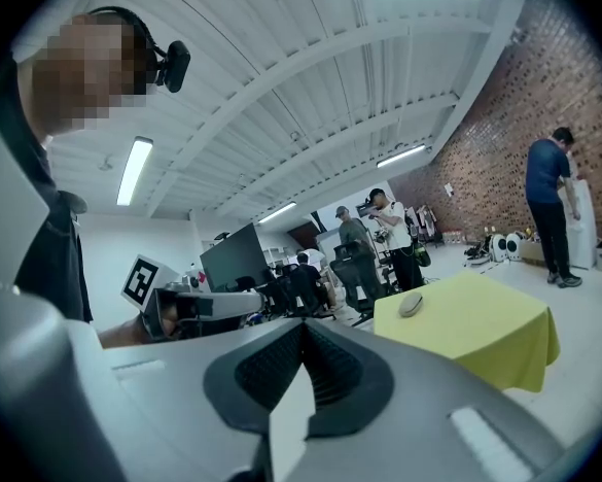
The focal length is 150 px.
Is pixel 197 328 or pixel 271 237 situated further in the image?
pixel 271 237

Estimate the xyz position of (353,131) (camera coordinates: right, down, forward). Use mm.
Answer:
(870, -1844, 2203)

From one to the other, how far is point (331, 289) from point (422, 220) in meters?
4.354

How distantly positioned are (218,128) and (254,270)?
166.8 cm

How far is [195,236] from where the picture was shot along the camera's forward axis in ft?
9.842

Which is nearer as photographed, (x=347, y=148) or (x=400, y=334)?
(x=400, y=334)

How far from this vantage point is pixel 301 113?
5.730ft

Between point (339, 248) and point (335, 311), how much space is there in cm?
163.3

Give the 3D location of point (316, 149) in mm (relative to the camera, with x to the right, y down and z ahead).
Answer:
(262, -1594, 2472)

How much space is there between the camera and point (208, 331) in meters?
0.186

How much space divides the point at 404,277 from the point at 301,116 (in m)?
2.594

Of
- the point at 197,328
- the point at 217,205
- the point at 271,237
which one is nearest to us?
the point at 197,328

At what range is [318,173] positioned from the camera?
3.570 meters

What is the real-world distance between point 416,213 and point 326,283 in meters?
4.651

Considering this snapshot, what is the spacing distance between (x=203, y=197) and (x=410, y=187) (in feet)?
21.950

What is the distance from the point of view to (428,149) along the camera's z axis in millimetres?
3139

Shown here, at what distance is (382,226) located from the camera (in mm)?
1857

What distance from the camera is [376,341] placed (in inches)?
2.84

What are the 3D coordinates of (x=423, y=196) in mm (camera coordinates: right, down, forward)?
(4429, -1632, 4606)

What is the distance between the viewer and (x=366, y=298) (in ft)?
5.284

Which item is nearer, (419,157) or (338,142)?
(338,142)

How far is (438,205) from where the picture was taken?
379.0cm

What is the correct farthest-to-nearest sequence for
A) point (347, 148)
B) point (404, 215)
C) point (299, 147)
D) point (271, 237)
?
1. point (271, 237)
2. point (347, 148)
3. point (299, 147)
4. point (404, 215)
